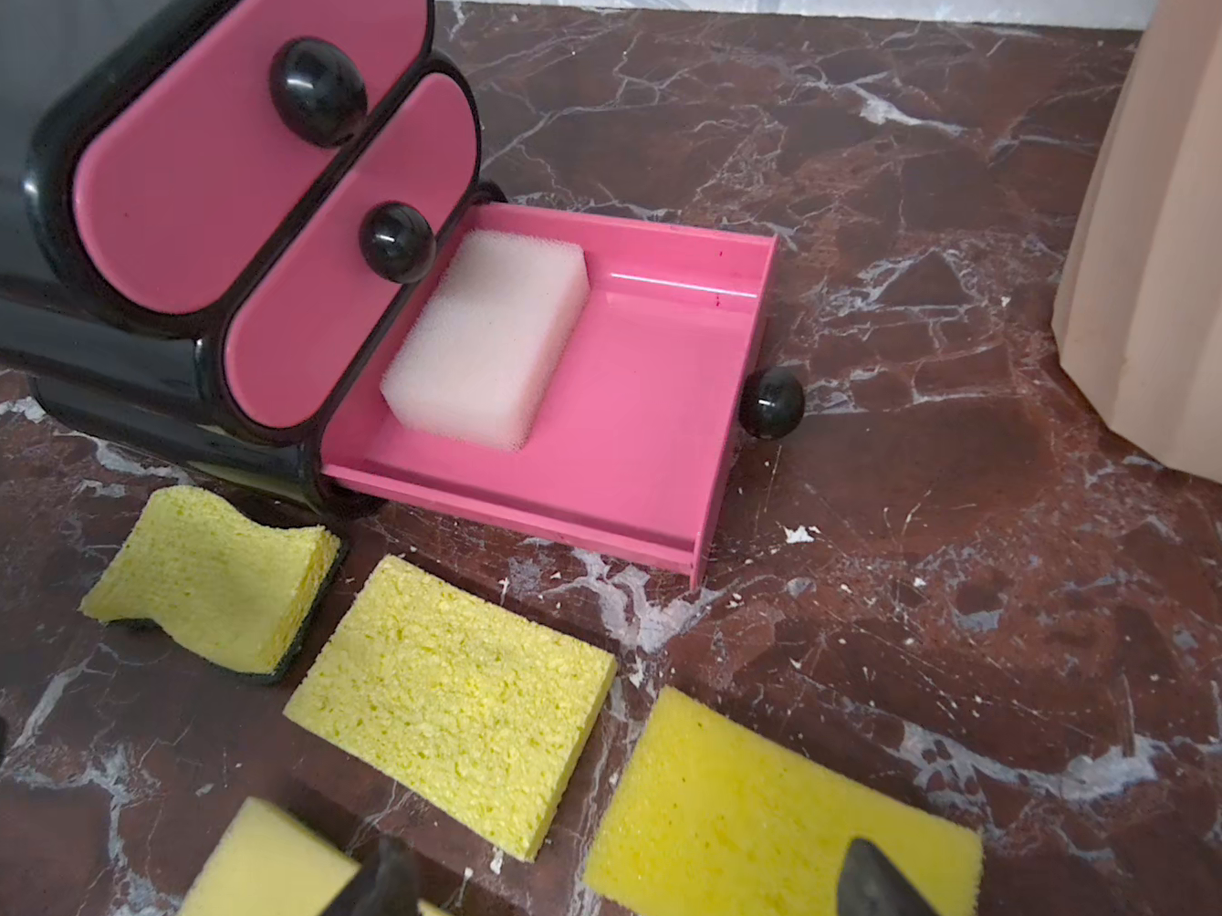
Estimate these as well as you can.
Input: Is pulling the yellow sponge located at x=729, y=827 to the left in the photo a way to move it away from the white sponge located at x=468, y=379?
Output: No.
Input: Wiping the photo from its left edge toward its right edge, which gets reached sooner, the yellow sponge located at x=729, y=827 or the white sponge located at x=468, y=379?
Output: The white sponge.
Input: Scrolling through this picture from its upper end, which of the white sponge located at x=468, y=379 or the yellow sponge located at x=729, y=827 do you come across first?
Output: The white sponge.
